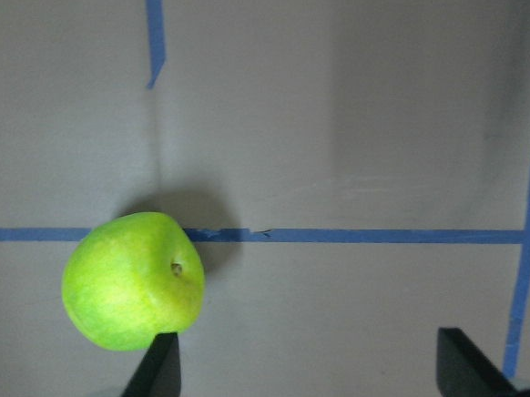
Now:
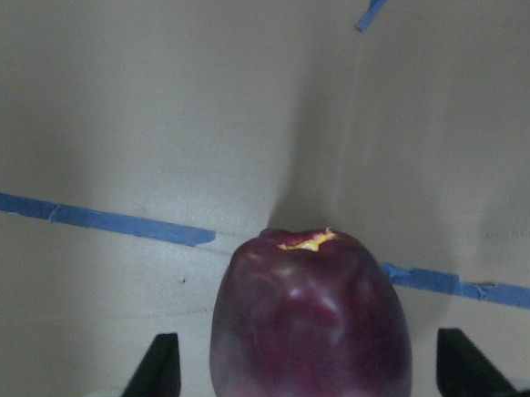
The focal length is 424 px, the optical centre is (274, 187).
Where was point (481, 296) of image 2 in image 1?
[265, 239]
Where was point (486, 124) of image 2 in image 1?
[237, 133]
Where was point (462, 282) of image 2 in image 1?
[252, 232]
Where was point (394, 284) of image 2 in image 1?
[211, 241]
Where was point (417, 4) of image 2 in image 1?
[178, 69]
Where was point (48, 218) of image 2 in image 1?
out of view
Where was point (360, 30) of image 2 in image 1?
[149, 89]
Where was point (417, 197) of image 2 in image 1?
[210, 183]
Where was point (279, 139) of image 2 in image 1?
[117, 162]
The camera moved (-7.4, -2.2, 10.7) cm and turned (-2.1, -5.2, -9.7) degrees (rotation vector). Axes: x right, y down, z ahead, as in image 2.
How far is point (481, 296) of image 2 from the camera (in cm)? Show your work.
Match in image 1: (265, 239)
Lens distortion: small
With the camera's turn undone = (265, 239) rotated by (2.1, 5.2, 9.7) degrees = (296, 224)
Shift in x = 296 - 481 = -185 px
Pixels from centre = 296 - 274 = 22 px
Depth = (focal length * move right - pixels from centre * move ahead) / shift = (424 * (-7.4) - 22 * 10.7) / (-185) = (-3137.6 - 235.4) / (-185) = -3373 / (-185) = 18.2 cm
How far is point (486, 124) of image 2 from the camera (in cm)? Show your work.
Match in image 1: (237, 133)
Lens distortion: small
With the camera's turn undone = (237, 133) rotated by (2.1, 5.2, 9.7) degrees = (286, 115)
Shift in x = 286 - 486 = -200 px
Pixels from centre = 286 - 274 = 12 px
Depth = (focal length * move right - pixels from centre * move ahead) / shift = (424 * (-7.4) - 12 * 10.7) / (-200) = (-3137.6 - 128.4) / (-200) = -3266 / (-200) = 16.3 cm
